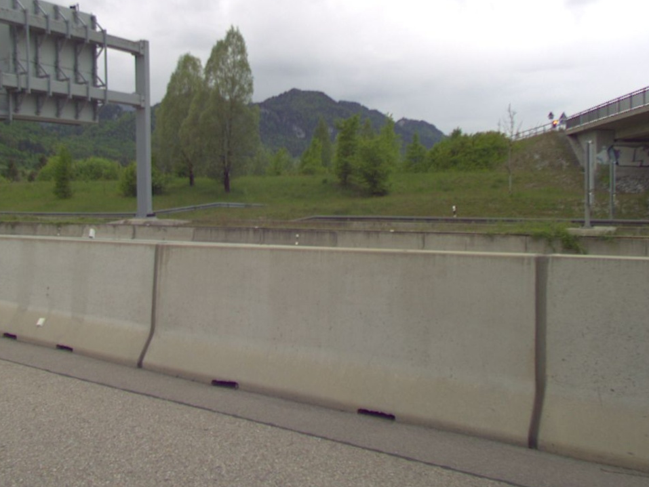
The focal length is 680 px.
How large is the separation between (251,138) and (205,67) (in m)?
8.22

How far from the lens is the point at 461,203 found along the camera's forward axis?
5066cm

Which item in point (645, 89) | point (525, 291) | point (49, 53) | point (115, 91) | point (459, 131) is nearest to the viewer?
point (525, 291)

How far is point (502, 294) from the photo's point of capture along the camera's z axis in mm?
4564

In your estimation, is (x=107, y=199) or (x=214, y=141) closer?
(x=214, y=141)

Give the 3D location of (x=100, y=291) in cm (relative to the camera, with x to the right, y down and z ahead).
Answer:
(-231, 49, 678)

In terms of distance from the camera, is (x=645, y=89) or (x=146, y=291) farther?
(x=645, y=89)

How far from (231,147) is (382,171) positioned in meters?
13.2

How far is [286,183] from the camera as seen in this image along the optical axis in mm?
66456

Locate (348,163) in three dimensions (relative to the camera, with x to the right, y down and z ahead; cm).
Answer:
(195, -678, 5939)

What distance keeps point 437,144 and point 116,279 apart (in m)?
67.1

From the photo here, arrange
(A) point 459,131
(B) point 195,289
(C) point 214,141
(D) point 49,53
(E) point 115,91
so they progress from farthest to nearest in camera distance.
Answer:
(A) point 459,131 → (C) point 214,141 → (E) point 115,91 → (D) point 49,53 → (B) point 195,289

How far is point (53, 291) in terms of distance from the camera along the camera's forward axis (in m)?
7.21

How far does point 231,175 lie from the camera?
59.7 metres

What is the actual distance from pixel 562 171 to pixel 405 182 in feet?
43.4

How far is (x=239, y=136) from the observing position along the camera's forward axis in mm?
58474

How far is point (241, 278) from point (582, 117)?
6340 cm

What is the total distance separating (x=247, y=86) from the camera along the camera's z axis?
59.3m

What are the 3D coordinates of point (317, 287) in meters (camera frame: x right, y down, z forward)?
(-0.07, 0.33, 5.32)

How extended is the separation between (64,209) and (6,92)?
3898 cm

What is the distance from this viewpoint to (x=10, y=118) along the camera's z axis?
25.2 metres

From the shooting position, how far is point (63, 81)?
27.3m

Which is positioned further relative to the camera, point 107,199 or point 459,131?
point 459,131
